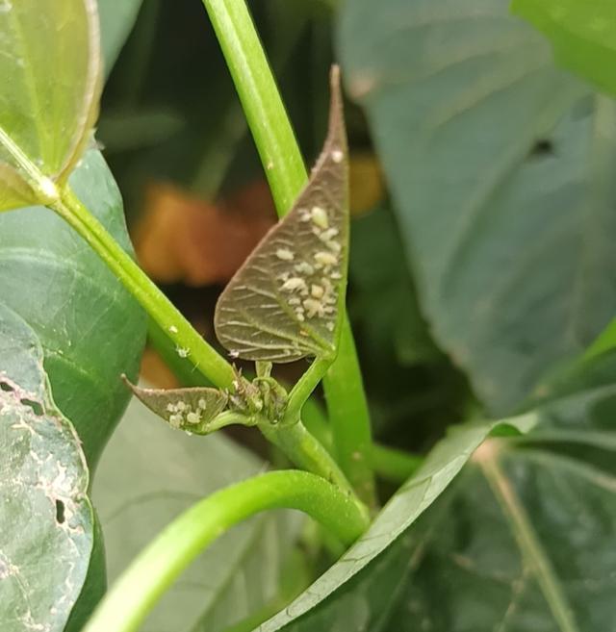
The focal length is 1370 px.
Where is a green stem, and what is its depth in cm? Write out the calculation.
Position in the image: (144, 290)
Opposite edges: (62, 192), (229, 387)
Size in pixels = √((229 - 62)² + (387 - 192)²) = 257 px
Real size ≈ 2.4 cm
Distance from the camera = focal length × real size / size in pixels = 1370 × 2.4 / 257 = 12.8 cm
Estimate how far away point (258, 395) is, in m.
0.13
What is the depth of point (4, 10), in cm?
12.3
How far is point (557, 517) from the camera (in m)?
0.18
